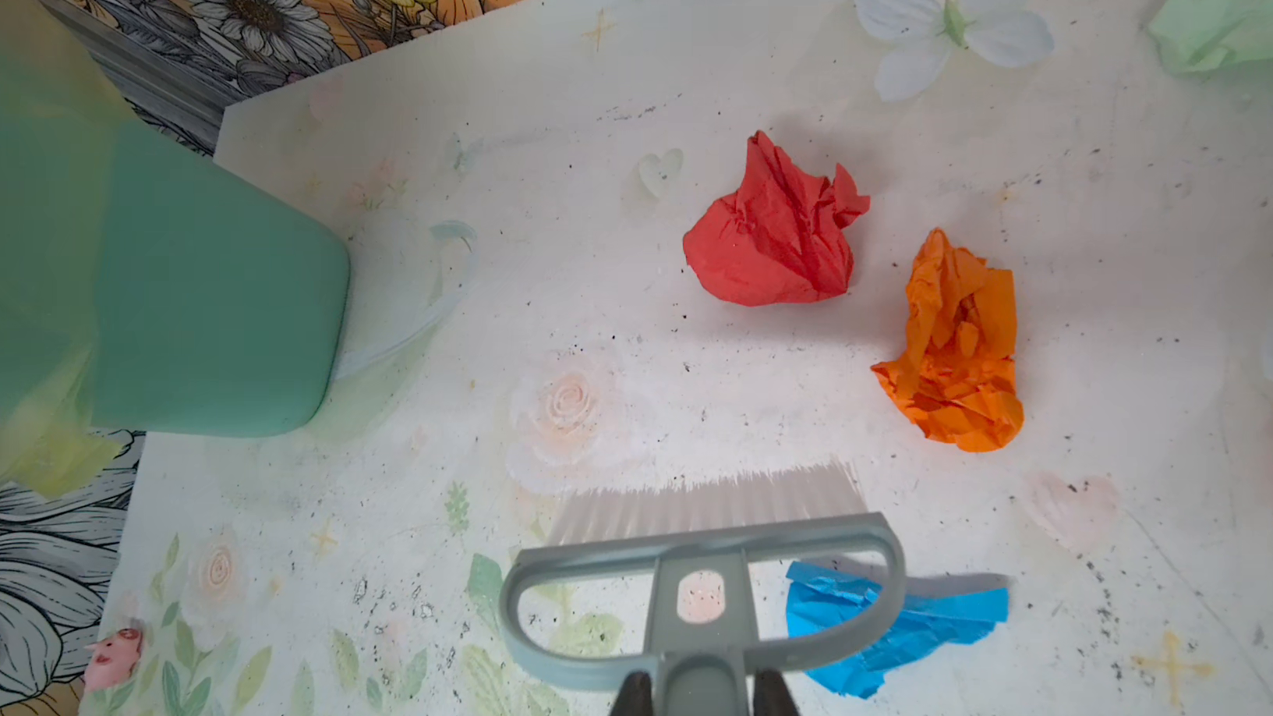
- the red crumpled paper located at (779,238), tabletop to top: 5.4 cm
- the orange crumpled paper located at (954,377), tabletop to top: 5.8 cm
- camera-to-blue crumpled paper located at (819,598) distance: 25.4 cm
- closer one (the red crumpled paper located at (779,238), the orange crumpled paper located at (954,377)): the orange crumpled paper
